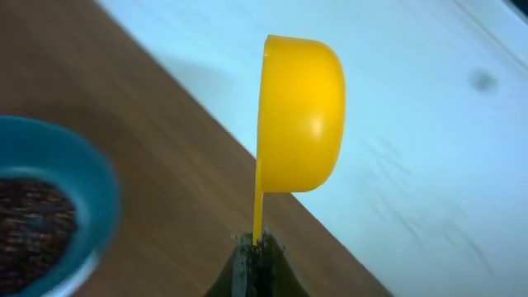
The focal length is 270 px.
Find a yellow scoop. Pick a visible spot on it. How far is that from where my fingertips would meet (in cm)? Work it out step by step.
Where the fingertips would meet: pixel (261, 246), depth ~ 9.5 cm
Yellow scoop: pixel (301, 107), depth ~ 9.5 cm
Forward = object depth - fingertip depth = 9.5 - 9.5 = 0.0 cm
Right of the fingertips ~ 1.4 cm
Down from the fingertips ~ -4.9 cm
Distance = sqrt(forward**2 + right**2 + down**2) = sqrt(0.0**2 + 1.4**2 + (-4.9)**2) = 5.1 cm
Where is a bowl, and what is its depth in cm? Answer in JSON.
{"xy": [46, 153], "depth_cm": 27.1}
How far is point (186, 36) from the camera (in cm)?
46.1
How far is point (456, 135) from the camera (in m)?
0.331
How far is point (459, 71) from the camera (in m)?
0.298
